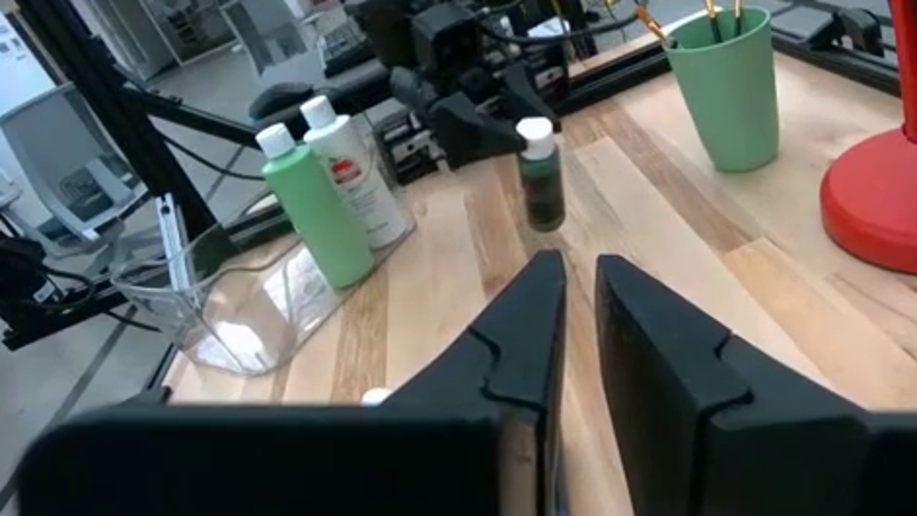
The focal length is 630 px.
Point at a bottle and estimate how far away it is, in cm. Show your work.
Location: (330, 228)
Endpoints: (267, 128), (359, 277)
Span in pixels = sqrt((359 - 267)^2 + (277 - 128)^2) = 175 px
Actual span ≈ 16.6 cm
Depth = focal length * actual span / span in pixels = 630 * 16.6 / 175 = 59.8 cm
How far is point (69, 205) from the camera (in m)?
2.721
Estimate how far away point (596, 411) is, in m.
0.380
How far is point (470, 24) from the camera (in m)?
0.509
